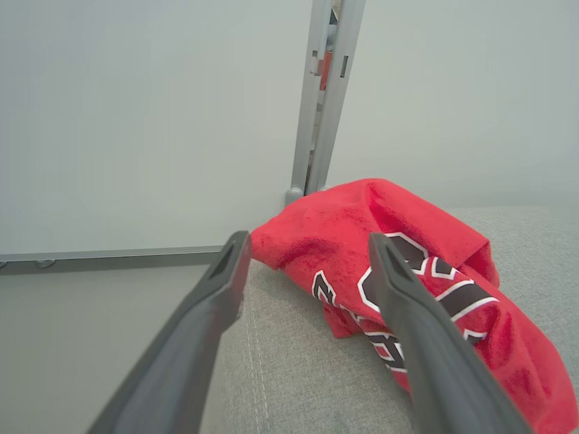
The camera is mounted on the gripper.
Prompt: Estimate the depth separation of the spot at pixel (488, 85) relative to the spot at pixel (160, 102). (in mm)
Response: 76 millimeters behind.

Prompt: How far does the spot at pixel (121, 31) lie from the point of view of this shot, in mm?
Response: It's roughly 423 millimeters from the lens.

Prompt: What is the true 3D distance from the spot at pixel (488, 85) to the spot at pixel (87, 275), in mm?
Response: I get 958 millimeters.

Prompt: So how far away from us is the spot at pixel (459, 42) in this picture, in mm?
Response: Looks like 512 millimeters.

